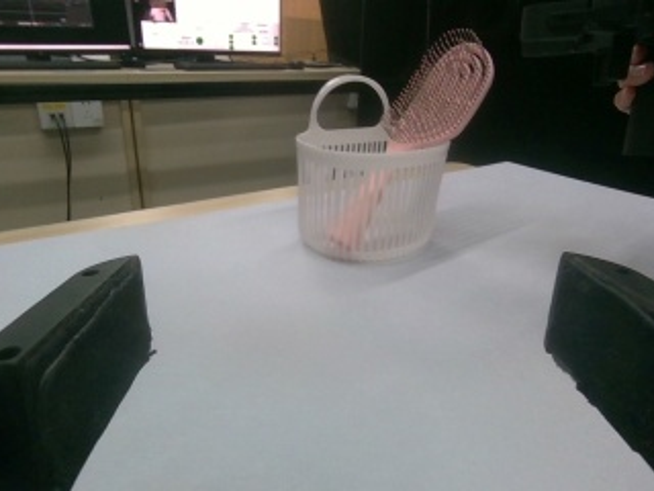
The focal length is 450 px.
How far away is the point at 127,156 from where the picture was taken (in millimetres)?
1389

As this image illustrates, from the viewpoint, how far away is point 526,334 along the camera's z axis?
0.963ft

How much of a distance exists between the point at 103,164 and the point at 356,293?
129.1 cm

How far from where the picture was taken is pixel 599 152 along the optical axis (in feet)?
3.656

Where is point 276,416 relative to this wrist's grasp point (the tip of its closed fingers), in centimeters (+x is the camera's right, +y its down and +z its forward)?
(-2.8, 7.7, 10.4)

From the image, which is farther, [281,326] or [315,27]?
[315,27]

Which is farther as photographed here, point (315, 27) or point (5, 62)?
point (315, 27)

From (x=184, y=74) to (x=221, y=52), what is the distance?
0.506 metres

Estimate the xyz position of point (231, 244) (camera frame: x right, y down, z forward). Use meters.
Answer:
(-0.084, -0.001, 0.388)

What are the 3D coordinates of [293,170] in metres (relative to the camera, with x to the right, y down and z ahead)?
(-0.137, -0.297, 1.764)

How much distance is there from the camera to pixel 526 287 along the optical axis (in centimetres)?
35.2

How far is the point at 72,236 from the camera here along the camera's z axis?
0.384 m

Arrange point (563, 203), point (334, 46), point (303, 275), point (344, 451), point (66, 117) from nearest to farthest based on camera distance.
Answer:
point (344, 451), point (303, 275), point (563, 203), point (66, 117), point (334, 46)

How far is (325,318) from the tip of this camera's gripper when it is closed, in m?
0.187

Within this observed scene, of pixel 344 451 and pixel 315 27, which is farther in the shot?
pixel 315 27

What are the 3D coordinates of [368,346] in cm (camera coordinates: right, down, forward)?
(2.5, 6.2, 27.2)

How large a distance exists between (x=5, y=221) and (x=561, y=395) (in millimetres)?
1486

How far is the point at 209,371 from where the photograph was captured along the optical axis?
243 millimetres

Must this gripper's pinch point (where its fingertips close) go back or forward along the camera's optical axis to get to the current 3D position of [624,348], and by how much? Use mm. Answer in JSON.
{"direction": "back", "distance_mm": 38}

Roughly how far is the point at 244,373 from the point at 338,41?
82.79 inches

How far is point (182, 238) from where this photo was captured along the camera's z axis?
393 millimetres

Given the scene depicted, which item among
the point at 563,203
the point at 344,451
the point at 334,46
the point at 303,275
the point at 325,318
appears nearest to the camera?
the point at 344,451

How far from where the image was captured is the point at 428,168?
35.9 cm

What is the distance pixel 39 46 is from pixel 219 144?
676mm

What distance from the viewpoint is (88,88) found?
3.996 ft

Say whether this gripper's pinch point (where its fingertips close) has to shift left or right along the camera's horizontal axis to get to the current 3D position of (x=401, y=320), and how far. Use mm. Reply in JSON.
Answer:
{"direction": "right", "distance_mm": 46}

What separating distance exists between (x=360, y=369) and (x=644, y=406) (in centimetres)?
18.8
